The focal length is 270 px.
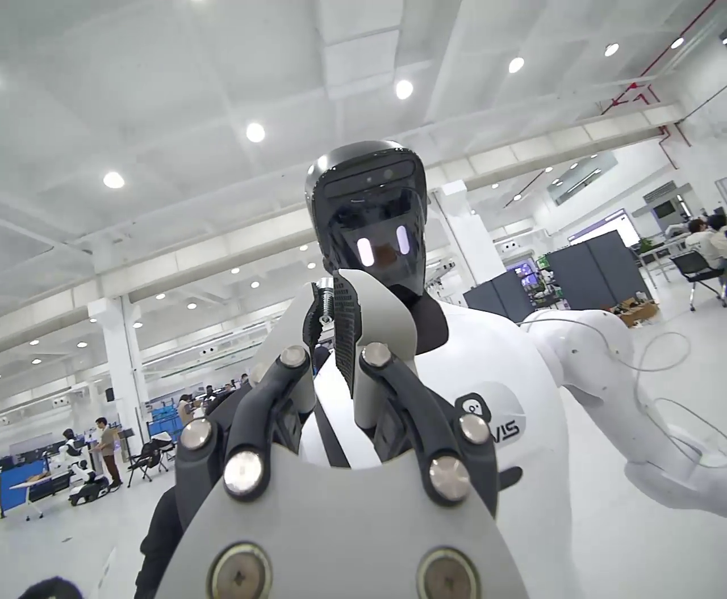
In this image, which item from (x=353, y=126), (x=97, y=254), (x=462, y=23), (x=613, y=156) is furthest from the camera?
(x=613, y=156)

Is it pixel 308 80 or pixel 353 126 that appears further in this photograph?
pixel 353 126

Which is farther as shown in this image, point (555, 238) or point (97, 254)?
point (555, 238)

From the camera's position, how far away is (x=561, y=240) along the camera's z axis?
5.884m

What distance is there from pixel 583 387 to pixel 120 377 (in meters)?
6.487

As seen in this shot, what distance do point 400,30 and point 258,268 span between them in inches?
180.34

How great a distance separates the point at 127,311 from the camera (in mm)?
5151

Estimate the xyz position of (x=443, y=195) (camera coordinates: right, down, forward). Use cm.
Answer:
(172.4, -174.7, 486.8)

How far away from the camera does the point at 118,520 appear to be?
3.372 metres

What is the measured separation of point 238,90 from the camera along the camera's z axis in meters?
3.001

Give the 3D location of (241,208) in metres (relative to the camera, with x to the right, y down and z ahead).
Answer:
(-1.857, -1.436, 4.708)

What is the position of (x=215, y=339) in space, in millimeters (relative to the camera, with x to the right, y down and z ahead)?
(-3111, 1125, 6373)

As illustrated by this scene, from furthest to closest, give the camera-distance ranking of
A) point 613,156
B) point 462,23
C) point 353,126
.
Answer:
point 613,156
point 353,126
point 462,23

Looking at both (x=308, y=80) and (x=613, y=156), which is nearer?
(x=308, y=80)

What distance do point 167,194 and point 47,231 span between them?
5.710ft

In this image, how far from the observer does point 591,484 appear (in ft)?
4.687

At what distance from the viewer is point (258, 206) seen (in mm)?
4783

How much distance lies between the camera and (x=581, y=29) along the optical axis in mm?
3140

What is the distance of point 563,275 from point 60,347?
968.1 cm

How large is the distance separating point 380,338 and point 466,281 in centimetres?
531.7

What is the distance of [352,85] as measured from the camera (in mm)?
3357

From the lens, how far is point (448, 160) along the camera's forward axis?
506.6 cm

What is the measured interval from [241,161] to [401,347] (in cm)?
453.0
